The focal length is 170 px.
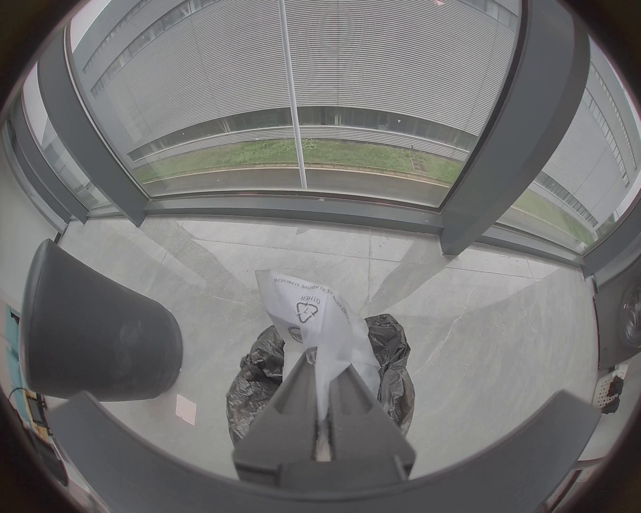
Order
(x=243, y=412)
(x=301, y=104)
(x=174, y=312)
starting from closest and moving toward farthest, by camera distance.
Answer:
(x=243, y=412), (x=301, y=104), (x=174, y=312)

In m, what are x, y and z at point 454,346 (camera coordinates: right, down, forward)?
(0.389, 0.254, 0.390)

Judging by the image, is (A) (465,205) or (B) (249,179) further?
(B) (249,179)

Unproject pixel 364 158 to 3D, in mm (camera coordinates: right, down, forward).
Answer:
(132, -291, 458)

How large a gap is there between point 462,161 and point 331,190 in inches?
17.21

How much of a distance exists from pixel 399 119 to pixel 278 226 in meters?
0.490

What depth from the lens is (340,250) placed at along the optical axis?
1.793ft

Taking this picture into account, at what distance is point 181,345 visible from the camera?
0.398 metres

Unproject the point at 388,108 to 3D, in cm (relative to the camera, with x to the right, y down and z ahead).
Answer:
(16.5, -36.0, 32.1)

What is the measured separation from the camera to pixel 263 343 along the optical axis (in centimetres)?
20.6

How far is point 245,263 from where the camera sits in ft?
1.756

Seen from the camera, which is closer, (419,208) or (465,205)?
(465,205)

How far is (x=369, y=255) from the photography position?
0.535 metres

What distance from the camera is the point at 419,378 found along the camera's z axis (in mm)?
361

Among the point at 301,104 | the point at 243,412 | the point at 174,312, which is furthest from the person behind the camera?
the point at 174,312

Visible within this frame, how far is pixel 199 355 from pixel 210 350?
4.1 centimetres

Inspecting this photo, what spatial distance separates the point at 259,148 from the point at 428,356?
0.778 meters

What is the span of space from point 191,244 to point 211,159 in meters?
0.325

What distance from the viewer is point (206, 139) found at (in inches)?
17.15

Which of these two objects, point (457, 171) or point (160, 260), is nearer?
point (457, 171)

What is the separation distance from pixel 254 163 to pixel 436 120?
553mm

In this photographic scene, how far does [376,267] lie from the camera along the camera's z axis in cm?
51.7

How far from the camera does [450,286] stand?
0.475 meters
